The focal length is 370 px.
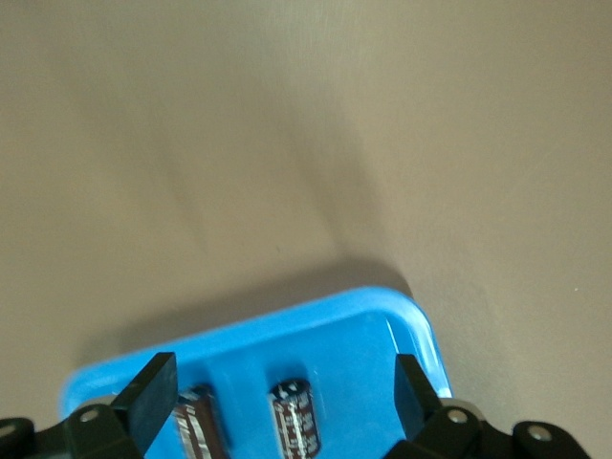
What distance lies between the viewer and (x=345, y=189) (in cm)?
24.5

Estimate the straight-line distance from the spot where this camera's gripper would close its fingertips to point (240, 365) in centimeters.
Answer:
11.8

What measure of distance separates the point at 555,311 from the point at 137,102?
31.3 centimetres

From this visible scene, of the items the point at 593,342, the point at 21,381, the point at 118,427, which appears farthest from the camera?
the point at 21,381

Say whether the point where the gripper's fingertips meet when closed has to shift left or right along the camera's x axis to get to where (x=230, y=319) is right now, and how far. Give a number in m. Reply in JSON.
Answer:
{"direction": "left", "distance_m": 0.046}

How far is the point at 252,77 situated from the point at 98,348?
0.23m

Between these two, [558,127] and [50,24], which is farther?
[50,24]

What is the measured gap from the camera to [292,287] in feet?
0.85

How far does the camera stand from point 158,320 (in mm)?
274

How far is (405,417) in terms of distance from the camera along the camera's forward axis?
0.433ft

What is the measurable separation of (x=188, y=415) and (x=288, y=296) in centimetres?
10.5

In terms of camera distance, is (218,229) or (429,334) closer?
(429,334)

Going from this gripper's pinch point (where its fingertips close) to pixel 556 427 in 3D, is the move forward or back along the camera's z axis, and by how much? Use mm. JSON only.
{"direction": "back", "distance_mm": 68}

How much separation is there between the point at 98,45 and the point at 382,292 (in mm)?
249

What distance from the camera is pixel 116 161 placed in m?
0.26

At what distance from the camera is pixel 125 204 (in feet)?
0.86

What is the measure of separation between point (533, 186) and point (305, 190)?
0.473ft

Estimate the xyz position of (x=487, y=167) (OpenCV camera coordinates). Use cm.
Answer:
(11.3, -4.2, 23.3)

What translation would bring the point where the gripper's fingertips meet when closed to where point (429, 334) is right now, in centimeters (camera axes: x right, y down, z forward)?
(8.2, -0.3, 5.5)

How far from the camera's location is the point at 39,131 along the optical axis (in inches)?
10.39

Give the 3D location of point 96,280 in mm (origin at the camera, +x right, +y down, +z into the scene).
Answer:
(-159, 35, 275)

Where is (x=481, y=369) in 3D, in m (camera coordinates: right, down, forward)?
(0.118, 0.093, 0.251)

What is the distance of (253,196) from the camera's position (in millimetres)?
252

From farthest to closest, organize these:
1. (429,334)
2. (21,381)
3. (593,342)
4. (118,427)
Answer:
1. (21,381)
2. (593,342)
3. (429,334)
4. (118,427)

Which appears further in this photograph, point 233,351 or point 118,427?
point 233,351

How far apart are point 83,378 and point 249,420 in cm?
11.9

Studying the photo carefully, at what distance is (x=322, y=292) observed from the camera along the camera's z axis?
256mm
